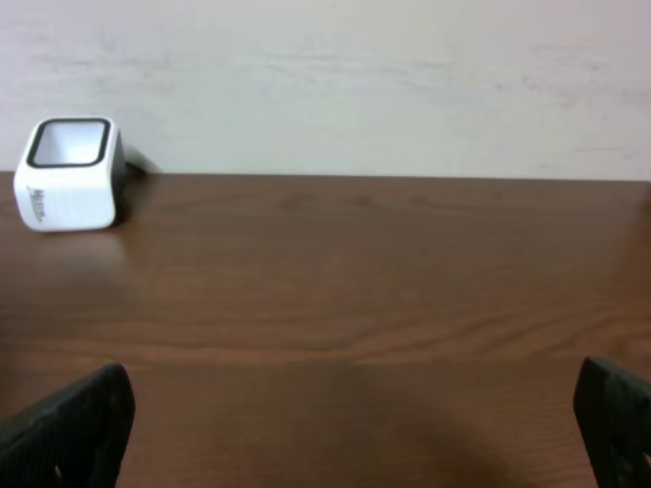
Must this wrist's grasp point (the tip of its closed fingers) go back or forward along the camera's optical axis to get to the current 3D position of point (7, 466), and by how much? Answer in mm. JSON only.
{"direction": "back", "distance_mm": 32}

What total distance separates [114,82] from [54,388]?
1.267ft

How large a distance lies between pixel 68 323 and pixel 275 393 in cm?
17.8

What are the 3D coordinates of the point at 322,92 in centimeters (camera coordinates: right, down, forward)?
(-0.3, -19.0, 55.3)

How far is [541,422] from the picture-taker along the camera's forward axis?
27.8 cm

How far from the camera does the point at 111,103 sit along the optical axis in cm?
55.2

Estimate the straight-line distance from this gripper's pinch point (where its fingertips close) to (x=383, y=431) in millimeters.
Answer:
197

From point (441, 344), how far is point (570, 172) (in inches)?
16.89

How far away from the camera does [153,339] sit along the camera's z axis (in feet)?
1.102

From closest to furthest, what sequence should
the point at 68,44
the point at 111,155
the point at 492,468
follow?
the point at 492,468
the point at 111,155
the point at 68,44

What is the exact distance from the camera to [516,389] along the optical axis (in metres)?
0.300

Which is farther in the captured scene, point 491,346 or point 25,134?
point 25,134

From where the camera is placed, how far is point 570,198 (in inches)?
22.54

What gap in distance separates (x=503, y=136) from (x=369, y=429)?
0.465 meters

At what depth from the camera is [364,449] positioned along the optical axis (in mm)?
262

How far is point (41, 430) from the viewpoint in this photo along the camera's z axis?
0.070 m

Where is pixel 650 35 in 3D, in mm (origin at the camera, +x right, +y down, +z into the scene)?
(409, -262, 528)

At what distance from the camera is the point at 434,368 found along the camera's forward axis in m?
0.316

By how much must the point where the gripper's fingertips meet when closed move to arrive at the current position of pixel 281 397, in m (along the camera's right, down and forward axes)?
(-0.033, 0.067, 0.198)

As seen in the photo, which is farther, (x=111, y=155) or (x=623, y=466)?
(x=111, y=155)

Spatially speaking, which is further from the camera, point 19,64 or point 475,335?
point 19,64

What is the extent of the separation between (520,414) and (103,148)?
0.454 meters

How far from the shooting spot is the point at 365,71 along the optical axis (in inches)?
21.32

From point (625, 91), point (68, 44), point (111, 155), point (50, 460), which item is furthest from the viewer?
point (625, 91)

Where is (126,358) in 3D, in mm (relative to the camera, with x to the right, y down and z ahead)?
(-141, 82, 320)

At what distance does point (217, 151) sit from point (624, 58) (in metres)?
0.541

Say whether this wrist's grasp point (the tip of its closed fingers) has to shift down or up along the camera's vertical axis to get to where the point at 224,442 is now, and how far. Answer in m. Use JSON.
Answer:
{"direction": "down", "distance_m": 0.084}
